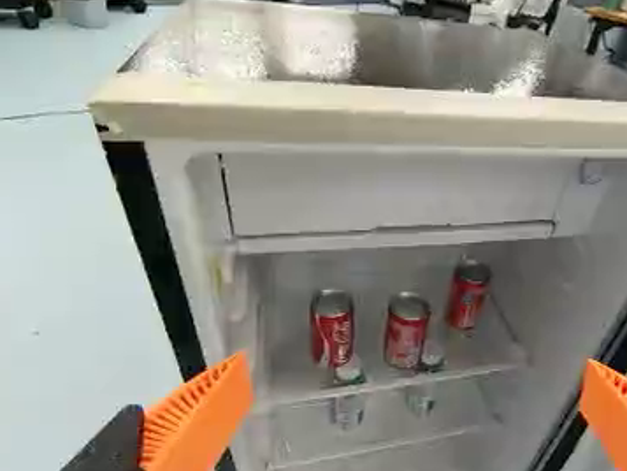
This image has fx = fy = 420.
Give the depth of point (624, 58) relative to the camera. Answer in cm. approximately 272.6 cm
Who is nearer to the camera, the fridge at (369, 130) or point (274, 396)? the fridge at (369, 130)
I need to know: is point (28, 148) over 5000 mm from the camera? no
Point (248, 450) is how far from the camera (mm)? approximately 482 mm
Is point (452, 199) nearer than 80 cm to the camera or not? yes
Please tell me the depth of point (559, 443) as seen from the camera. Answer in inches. approximately 19.6 in
